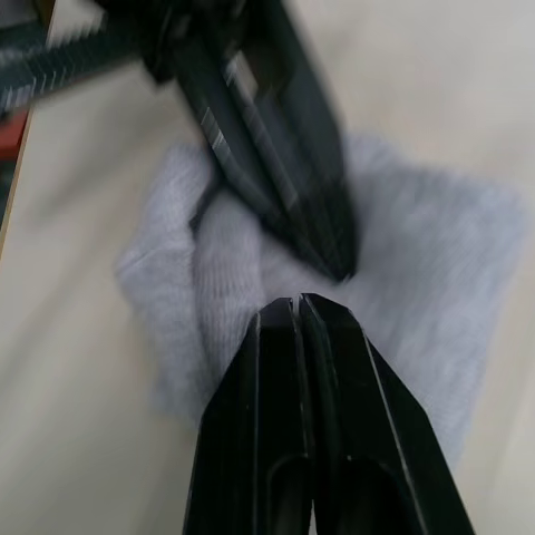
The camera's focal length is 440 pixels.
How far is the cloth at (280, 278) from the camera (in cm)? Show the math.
Real size ≈ 8.7 cm
Endpoints: (125, 252), (496, 315)
Size in the image = √((496 - 125)² + (315 - 252)²) = 376 px
Distance = focal length · real size / size in the image = 440 · 8.7 / 376 = 10.2 cm
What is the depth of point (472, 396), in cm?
8.9
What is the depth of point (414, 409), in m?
0.064
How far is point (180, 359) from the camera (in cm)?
9.4
